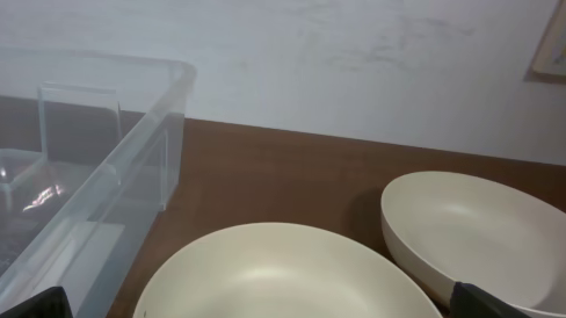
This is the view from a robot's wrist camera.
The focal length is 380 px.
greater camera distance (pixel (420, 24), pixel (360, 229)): pixel (420, 24)
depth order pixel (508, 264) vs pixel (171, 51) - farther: pixel (171, 51)
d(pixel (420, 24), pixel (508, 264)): 34.1 cm
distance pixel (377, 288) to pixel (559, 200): 38.5 cm
